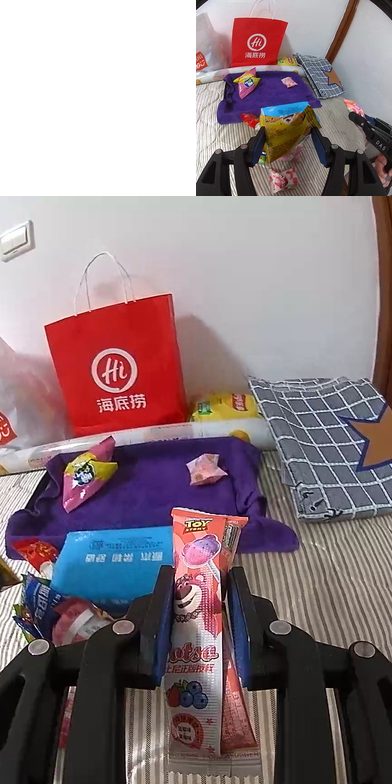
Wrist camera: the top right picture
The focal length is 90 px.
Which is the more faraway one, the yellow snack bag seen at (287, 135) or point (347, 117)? Point (347, 117)
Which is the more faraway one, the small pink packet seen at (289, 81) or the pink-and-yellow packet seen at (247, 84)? The small pink packet
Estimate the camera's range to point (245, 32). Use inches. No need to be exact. 11 in
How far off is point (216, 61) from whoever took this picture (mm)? 271 mm
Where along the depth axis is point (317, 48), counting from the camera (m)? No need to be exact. 0.61 m
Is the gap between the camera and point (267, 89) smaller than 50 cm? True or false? True
